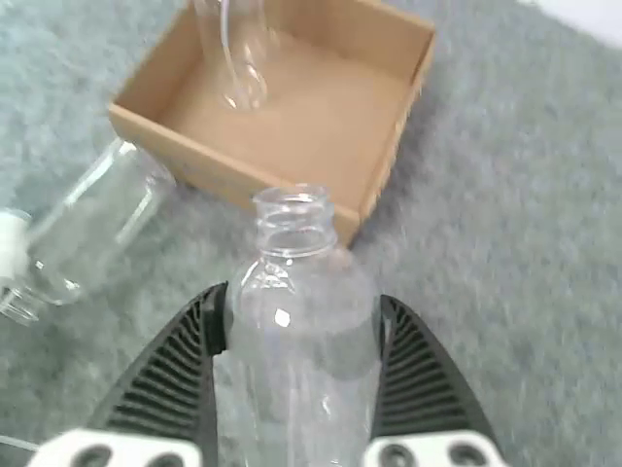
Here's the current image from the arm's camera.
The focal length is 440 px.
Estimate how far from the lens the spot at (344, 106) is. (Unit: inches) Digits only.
14.3
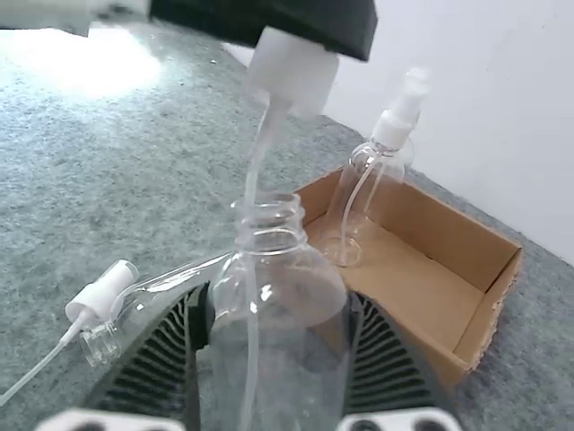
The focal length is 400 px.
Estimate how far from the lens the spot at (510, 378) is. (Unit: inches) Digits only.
11.4
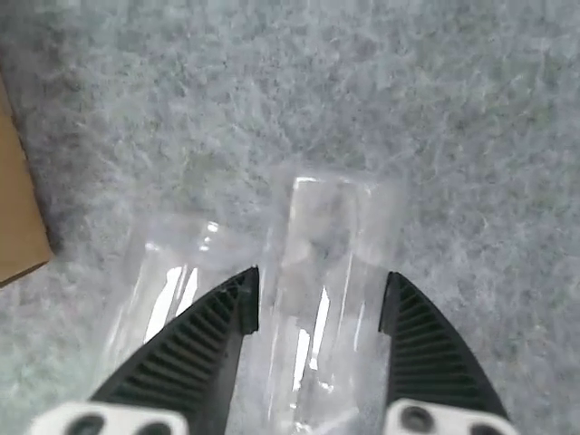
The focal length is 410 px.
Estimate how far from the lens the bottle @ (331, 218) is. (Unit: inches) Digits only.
5.9
